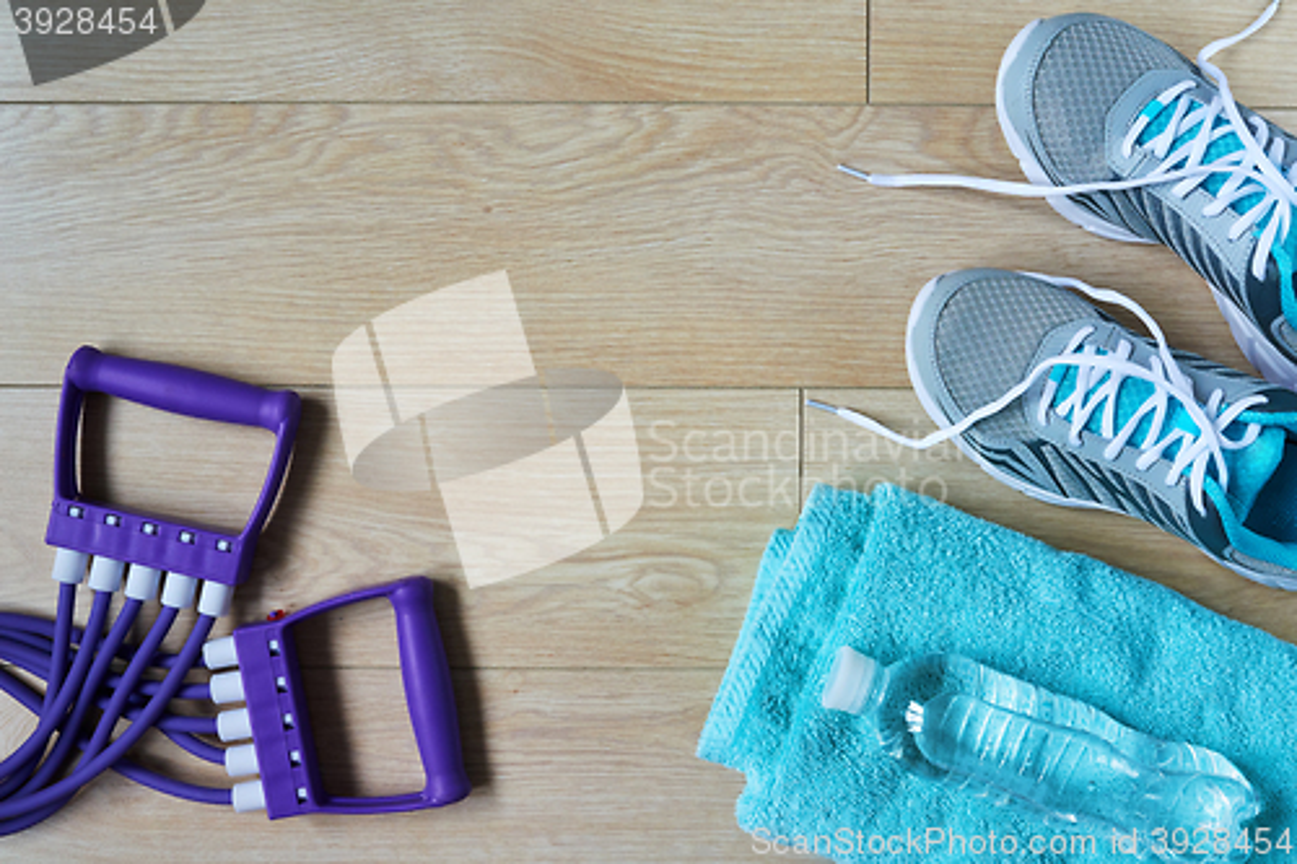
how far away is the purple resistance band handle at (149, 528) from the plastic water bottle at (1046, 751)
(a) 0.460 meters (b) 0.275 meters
(a) 0.460 meters
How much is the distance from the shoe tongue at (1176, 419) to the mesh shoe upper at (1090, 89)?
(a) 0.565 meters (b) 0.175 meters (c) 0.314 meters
(b) 0.175 meters
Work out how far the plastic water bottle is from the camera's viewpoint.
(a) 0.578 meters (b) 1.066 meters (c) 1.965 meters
(a) 0.578 meters
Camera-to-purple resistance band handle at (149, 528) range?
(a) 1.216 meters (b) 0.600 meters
(b) 0.600 meters
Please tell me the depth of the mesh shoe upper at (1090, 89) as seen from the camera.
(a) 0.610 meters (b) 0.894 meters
(a) 0.610 meters
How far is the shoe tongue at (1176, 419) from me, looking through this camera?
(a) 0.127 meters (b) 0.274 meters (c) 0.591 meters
(c) 0.591 meters
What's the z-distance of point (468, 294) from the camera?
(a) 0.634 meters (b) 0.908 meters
(a) 0.634 meters
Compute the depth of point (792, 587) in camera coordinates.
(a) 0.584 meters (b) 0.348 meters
(a) 0.584 meters
